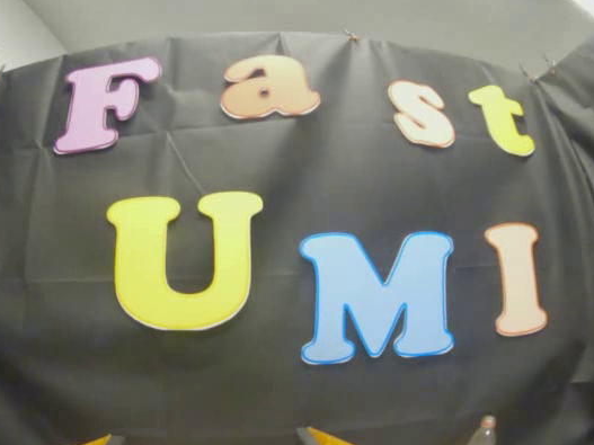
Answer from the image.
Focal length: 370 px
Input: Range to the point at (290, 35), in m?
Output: It's 1.027 m away.
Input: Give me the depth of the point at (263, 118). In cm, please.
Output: I'd say 89.5 cm.
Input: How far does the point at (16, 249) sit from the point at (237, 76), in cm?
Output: Best guess: 78.9 cm.
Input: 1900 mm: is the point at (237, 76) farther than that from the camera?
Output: no
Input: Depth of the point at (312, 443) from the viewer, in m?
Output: About 0.123 m.
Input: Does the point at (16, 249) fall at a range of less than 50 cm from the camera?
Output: no
